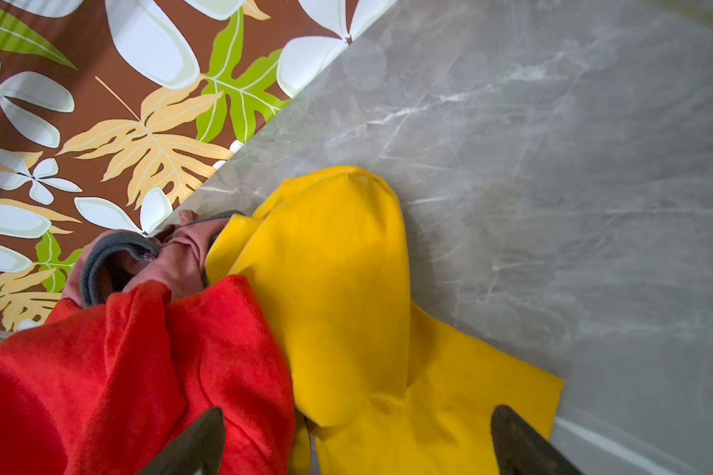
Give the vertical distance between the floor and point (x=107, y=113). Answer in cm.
13.7 cm
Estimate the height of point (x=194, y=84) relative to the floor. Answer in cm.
8.5 cm
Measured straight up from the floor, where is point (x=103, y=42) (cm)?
17.8 cm
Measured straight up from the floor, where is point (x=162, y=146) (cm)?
6.4 cm
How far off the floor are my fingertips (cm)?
10.7 cm
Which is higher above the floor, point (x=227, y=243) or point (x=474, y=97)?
point (x=227, y=243)
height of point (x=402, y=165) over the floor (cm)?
0.0 cm
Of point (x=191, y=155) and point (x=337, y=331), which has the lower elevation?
point (x=191, y=155)
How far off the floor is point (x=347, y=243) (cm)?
5.1 cm
